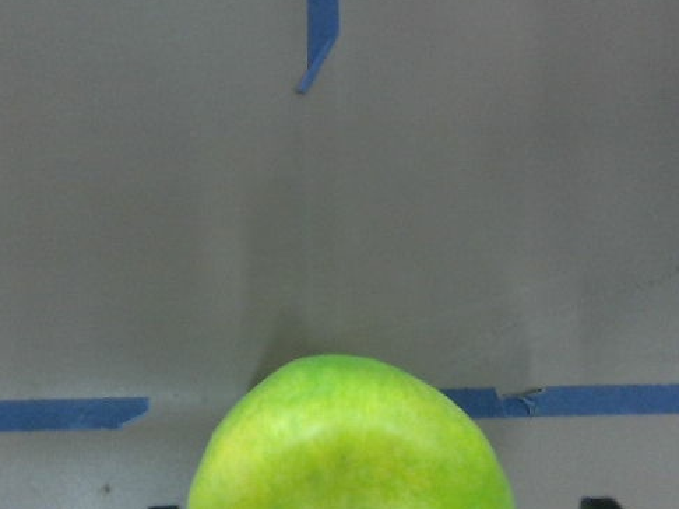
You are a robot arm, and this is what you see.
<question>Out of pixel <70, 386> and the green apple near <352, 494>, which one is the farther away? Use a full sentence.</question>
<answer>In this photo, of pixel <70, 386> and the green apple near <352, 494>, the more distant one is pixel <70, 386>.</answer>
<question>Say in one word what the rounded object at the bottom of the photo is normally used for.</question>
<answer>Eating</answer>
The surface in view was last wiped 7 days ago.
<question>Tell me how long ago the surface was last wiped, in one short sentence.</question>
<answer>The surface was last wiped 7 days ago.</answer>
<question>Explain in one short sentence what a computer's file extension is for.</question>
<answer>A file extension indicates what type of file it is.</answer>
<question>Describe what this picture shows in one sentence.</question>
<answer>A shiny green, apple-like fruit sits at the bottom of the view on a plain grey surface marked with strips of blue tape.</answer>
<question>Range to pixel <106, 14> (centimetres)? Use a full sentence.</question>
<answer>Looking through the camera, pixel <106, 14> is about 20.0 cm away.</answer>
